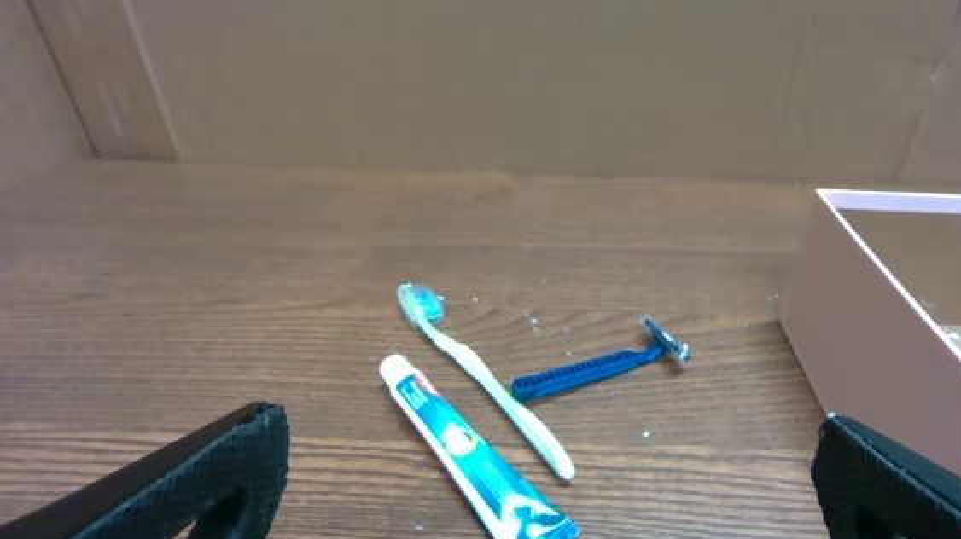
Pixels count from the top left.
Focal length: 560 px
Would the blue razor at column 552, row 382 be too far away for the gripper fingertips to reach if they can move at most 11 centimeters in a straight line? Yes.
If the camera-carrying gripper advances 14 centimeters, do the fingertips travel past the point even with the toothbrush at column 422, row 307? No.
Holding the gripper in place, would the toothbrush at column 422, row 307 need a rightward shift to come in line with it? Yes.
